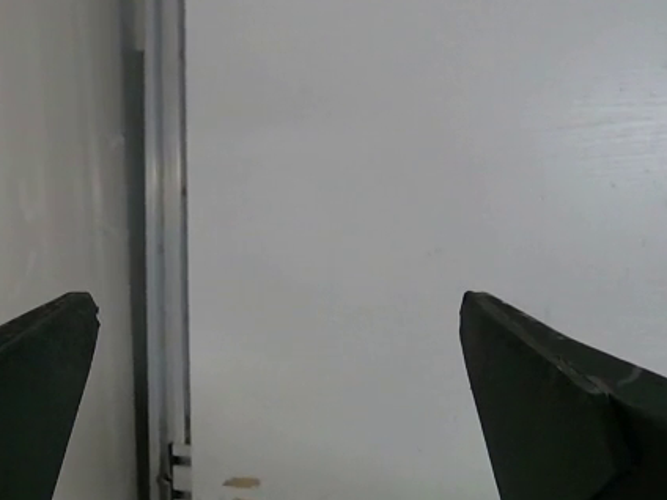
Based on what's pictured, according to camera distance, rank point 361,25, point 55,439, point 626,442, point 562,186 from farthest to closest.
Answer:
1. point 361,25
2. point 562,186
3. point 55,439
4. point 626,442

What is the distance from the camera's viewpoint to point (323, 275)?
490 mm

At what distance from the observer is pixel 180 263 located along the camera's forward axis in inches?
20.49

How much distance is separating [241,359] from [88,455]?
15.4cm

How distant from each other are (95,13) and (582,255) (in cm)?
45.7

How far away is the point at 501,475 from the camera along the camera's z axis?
12.5 cm

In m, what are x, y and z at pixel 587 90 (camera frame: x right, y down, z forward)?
(0.182, -0.115, 0.449)

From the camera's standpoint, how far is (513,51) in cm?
46.1

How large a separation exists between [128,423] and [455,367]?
1.003 feet

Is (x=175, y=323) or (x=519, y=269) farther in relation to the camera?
(x=175, y=323)

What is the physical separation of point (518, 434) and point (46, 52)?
0.48 metres

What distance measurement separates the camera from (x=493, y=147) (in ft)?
1.52

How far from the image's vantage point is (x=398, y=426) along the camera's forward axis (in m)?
0.48

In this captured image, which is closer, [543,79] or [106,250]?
[543,79]

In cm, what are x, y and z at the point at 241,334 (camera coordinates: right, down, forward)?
(-7.6, 6.9, 50.3)

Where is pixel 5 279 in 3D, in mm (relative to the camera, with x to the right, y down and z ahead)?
(-228, 20, 413)

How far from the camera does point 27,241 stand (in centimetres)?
43.8

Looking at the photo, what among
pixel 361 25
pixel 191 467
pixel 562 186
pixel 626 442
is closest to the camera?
pixel 626 442

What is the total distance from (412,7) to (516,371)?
1.382ft

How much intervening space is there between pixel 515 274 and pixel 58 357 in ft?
1.26

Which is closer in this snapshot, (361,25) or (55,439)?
(55,439)

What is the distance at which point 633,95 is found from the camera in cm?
44.4

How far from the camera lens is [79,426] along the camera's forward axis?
1.629 feet
